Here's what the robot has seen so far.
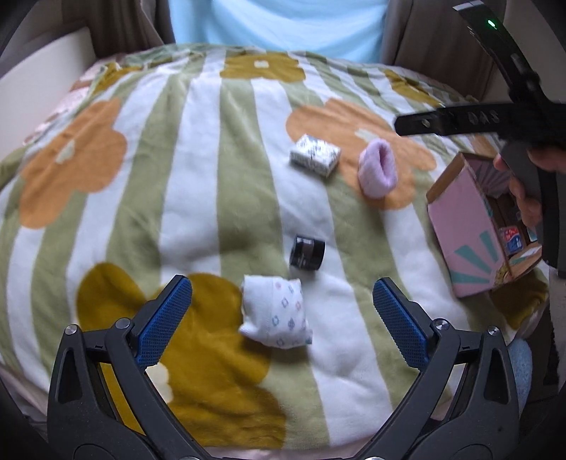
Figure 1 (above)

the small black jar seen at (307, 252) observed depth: 0.220 meters
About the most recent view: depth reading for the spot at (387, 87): 0.580 meters
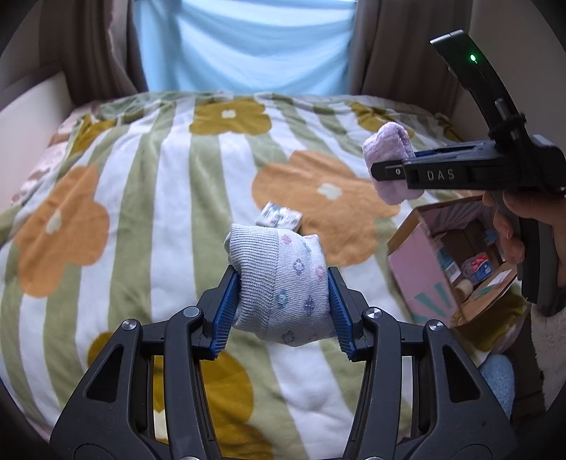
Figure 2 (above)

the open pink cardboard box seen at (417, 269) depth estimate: 0.251 meters
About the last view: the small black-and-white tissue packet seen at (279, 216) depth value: 0.337 meters
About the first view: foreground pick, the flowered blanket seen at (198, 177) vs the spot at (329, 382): the spot at (329, 382)
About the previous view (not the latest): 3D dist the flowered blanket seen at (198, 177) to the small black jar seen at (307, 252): 0.167 meters
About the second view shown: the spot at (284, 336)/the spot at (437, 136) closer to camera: the spot at (284, 336)
